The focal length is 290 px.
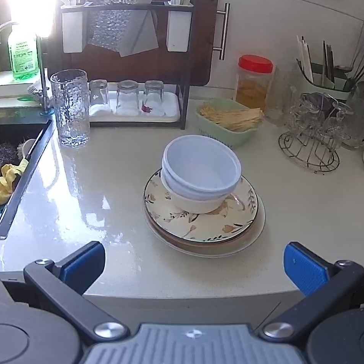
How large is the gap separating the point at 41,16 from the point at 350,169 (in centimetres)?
98.2

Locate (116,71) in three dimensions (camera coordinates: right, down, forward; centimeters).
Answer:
(-16.4, -27.1, 66.0)

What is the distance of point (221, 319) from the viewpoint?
40.8 cm

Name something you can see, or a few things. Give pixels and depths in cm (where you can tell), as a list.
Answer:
- tall glass [70, 107]
- red-lidded jar [253, 81]: 68.9 cm
- green basket [229, 122]: 62.2 cm
- wire glass stand [311, 132]

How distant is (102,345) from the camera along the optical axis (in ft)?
0.178

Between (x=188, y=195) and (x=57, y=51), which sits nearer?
(x=188, y=195)

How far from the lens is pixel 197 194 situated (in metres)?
0.398

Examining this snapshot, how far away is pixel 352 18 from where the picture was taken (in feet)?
2.074

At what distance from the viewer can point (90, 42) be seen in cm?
53.6

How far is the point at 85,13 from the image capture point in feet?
1.587

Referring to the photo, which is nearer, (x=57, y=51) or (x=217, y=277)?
(x=217, y=277)

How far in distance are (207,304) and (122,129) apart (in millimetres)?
447

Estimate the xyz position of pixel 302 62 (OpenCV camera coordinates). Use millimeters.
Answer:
(312, -313, 658)

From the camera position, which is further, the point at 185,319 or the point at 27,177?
the point at 27,177

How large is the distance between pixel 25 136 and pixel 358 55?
967mm

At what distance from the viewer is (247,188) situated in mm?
477

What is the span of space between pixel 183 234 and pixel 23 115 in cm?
57.5

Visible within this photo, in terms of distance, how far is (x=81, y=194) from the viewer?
0.496 m
